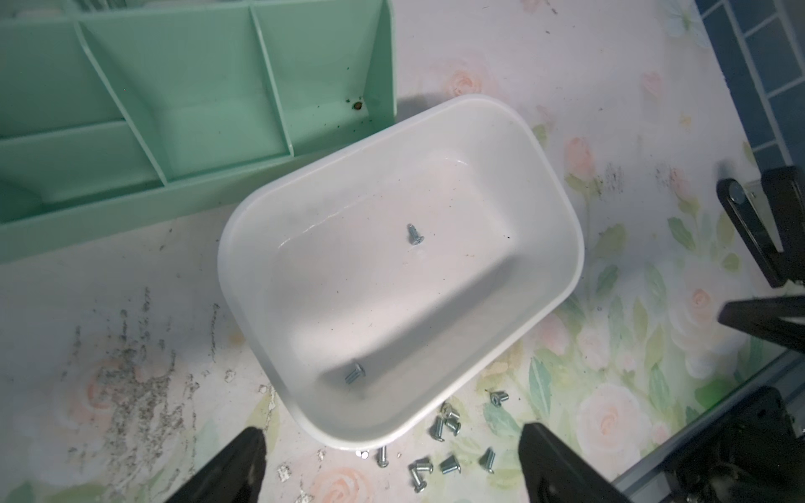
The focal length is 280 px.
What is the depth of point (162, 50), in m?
0.159
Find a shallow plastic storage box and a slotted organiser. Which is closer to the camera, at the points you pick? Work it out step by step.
Shallow plastic storage box: at (336, 294), depth: about 23.3 cm
Slotted organiser: at (166, 107), depth: about 19.1 cm
Depths: 19.1 < 23.3
Closer: slotted organiser
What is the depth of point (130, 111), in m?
0.157
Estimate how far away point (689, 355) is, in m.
0.332
